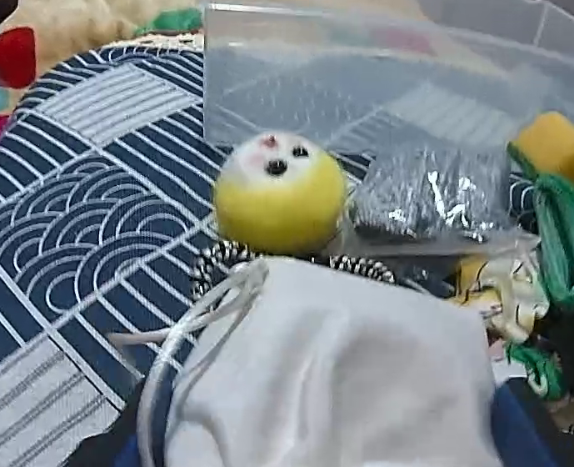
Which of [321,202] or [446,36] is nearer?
[321,202]

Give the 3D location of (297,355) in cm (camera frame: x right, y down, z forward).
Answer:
(0.2, 2.4, 10.1)

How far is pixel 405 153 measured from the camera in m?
0.211

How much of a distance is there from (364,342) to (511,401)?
34 millimetres

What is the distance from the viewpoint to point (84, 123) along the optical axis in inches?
9.75

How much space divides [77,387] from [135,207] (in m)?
0.084

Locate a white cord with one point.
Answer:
(150, 406)

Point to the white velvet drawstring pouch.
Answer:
(336, 441)

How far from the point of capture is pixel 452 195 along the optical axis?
18.3cm

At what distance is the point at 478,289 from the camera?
0.165m

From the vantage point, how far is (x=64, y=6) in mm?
603

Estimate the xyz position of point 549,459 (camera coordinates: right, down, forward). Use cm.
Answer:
(4.6, 4.0, 7.6)

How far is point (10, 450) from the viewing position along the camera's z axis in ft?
0.400

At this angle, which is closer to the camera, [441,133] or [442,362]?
[442,362]

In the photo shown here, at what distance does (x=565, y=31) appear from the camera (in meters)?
0.313

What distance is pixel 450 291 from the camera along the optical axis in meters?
0.175

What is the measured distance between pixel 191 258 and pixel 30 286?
0.200ft

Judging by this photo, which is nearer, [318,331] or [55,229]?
[318,331]

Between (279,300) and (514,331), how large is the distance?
0.086 metres
